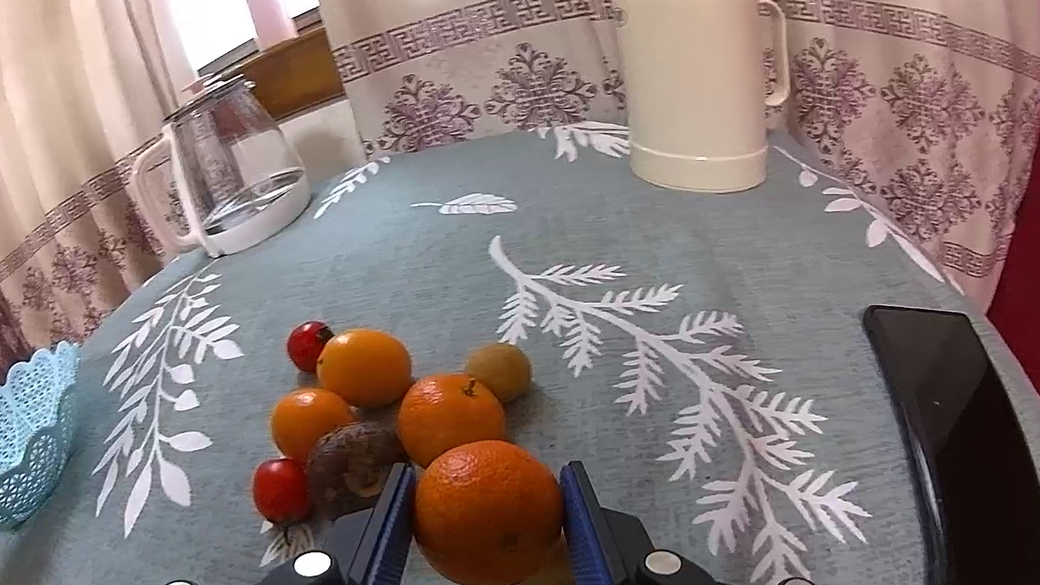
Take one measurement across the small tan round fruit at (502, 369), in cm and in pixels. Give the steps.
Physical size: about 2.7 cm
Endpoints: (477, 348), (526, 389)
Apparent size = sqrt((526 - 477)^2 + (389 - 348)^2) = 64 px
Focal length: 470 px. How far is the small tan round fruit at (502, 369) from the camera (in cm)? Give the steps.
Depth = focal length * physical size / apparent size = 470 * 2.7 / 64 = 19.8 cm
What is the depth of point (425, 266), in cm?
31.1
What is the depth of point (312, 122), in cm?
62.5
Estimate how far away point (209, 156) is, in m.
0.428
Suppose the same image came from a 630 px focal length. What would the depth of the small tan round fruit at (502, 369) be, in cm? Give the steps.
Depth = focal length * physical size / apparent size = 630 * 2.7 / 64 = 26.6 cm
